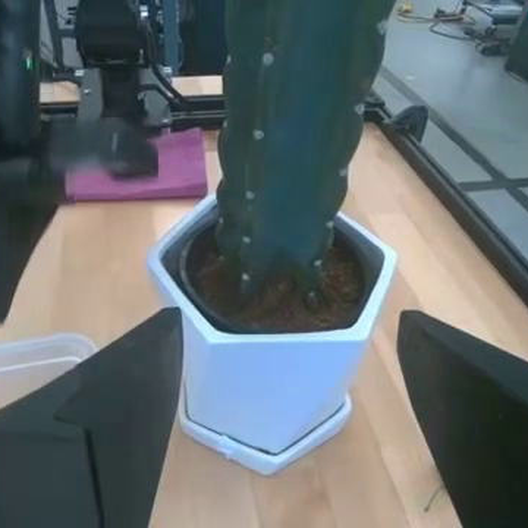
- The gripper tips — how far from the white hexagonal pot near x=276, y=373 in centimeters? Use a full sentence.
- From the fingertips, the distance to the white hexagonal pot near x=276, y=373 comes to 14.7 centimetres.
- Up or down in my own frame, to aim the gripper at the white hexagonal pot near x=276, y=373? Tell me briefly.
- Move the gripper down.
